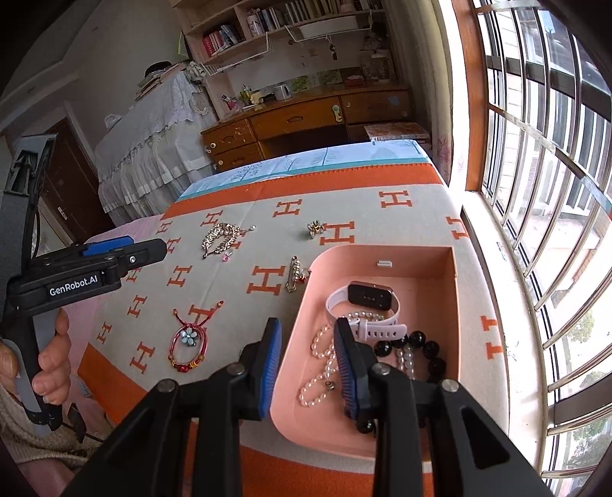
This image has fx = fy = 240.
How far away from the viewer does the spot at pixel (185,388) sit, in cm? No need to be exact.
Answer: 7 centimetres
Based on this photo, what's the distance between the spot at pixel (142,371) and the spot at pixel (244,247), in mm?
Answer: 243 millimetres
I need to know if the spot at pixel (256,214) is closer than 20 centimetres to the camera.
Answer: no
